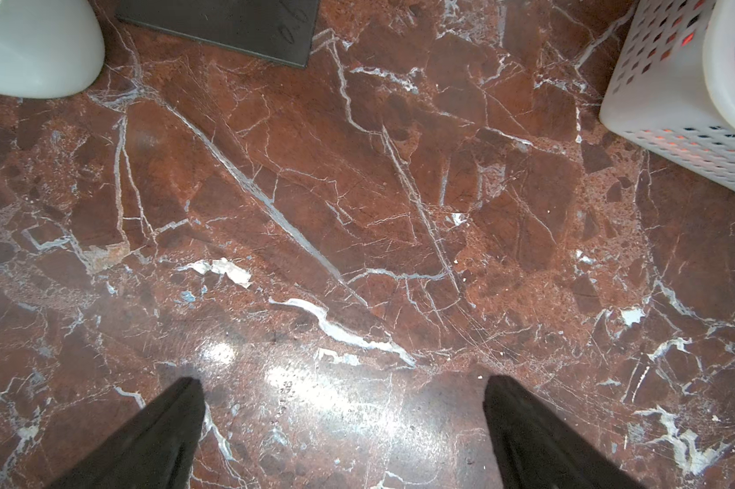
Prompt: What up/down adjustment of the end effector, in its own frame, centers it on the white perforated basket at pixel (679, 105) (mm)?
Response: up: 69 mm

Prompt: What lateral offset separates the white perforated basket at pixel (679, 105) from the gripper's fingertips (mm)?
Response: right: 198 mm

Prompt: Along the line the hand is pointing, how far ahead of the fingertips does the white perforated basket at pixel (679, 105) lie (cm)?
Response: 12.2 cm

